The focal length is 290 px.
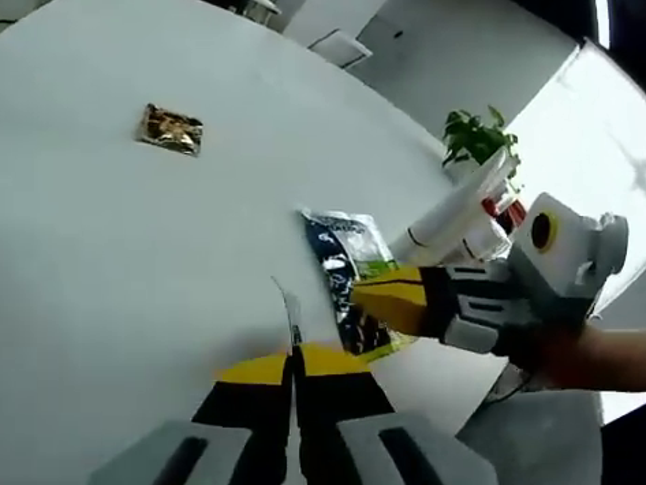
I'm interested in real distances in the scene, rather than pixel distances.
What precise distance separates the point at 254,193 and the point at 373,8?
310.7 centimetres

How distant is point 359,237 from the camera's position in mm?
321

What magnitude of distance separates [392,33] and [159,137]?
367.5 centimetres

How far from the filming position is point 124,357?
0.117 meters

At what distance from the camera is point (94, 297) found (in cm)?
12.1

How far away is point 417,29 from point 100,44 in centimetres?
350.0

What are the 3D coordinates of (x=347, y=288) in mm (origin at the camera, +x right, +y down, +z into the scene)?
(22, 42, 257)

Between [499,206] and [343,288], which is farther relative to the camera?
[499,206]

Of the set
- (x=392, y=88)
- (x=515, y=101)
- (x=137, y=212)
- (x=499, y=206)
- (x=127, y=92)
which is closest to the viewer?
(x=137, y=212)

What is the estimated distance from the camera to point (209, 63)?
368mm

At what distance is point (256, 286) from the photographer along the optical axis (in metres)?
0.201

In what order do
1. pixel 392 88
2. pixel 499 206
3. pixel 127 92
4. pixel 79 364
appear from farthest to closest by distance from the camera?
pixel 392 88 > pixel 499 206 > pixel 127 92 > pixel 79 364

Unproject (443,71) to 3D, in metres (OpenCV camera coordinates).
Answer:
(1.320, -1.709, 2.438)

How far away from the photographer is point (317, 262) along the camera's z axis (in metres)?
0.257

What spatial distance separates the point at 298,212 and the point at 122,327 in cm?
19.4

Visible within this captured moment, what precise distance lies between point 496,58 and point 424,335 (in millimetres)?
3085

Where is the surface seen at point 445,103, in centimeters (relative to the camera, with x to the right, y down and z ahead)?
(128.1, -134.2, 247.1)

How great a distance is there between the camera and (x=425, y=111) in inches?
103.60

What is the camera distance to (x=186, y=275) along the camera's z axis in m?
0.170

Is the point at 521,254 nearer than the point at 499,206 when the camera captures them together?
Yes

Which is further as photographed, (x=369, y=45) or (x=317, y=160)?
(x=369, y=45)

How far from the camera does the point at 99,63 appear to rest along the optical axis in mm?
210

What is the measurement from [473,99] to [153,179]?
2.926 m
